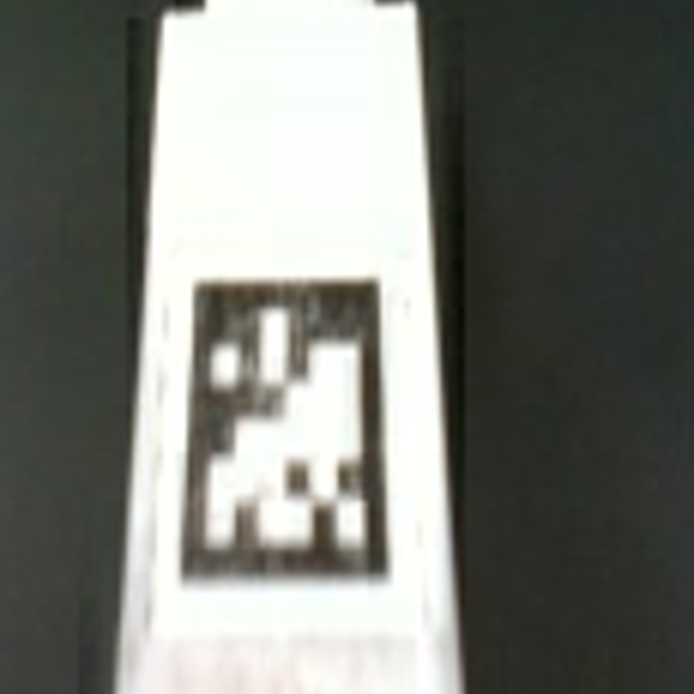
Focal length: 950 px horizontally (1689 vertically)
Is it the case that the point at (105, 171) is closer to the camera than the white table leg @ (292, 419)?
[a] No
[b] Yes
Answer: a
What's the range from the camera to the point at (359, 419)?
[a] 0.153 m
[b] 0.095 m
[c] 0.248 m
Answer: b
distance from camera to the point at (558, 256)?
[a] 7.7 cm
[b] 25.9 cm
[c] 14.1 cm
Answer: c
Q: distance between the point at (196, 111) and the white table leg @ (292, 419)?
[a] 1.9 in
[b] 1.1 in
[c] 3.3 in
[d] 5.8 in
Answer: b
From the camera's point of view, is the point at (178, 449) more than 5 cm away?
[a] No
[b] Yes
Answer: b
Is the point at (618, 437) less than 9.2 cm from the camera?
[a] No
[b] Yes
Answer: a
